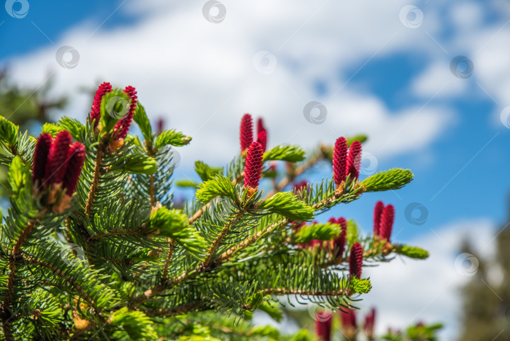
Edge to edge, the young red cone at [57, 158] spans 1.4 centimeters.
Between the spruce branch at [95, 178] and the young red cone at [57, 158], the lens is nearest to the young red cone.
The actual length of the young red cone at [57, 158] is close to 4.0 centimeters.
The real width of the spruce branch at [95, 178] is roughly 0.5 centimeters.
